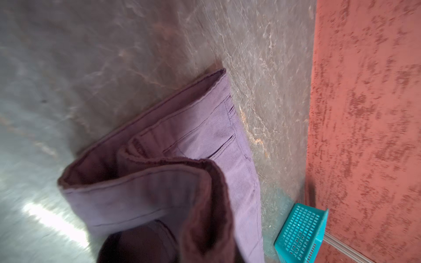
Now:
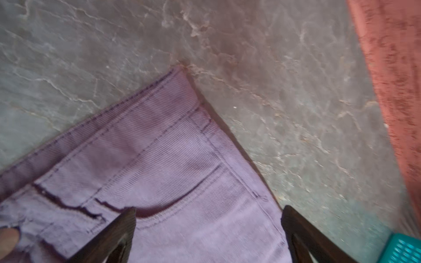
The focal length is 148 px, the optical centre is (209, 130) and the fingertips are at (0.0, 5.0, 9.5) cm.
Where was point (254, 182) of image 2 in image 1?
[247, 148]
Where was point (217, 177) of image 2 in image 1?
[230, 143]
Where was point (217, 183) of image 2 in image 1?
[229, 147]
